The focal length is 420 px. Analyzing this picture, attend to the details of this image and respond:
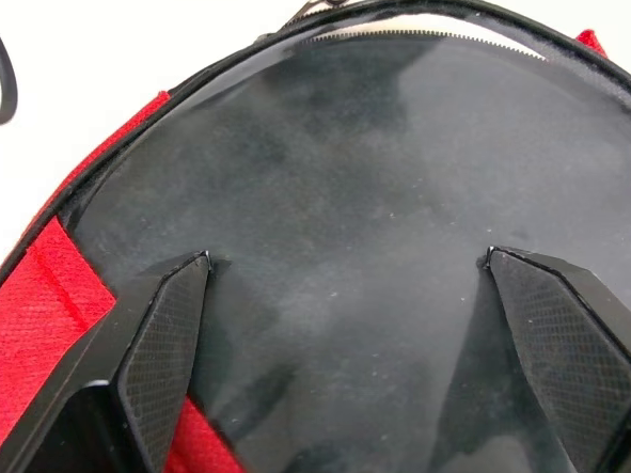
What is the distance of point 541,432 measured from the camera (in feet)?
0.289

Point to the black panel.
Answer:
(395, 188)

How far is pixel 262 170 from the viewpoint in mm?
113

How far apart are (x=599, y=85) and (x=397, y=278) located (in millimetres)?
86

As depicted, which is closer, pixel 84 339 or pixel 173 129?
pixel 84 339

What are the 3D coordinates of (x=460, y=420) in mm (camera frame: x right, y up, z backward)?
(31, -39, -91)

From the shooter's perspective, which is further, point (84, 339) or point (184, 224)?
point (184, 224)

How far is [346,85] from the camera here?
12.2 cm

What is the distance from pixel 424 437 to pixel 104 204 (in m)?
0.093

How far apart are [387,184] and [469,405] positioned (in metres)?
0.056

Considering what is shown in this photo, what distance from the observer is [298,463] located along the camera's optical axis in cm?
8.7

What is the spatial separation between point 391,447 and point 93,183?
0.311 feet

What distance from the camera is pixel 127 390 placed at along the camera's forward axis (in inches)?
2.41

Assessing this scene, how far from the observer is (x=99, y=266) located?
9.8 centimetres

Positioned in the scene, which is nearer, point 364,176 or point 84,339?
point 84,339

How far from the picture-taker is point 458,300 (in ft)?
0.339

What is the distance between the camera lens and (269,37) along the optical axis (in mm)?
124

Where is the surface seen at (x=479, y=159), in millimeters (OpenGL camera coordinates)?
(45, 21, -116)
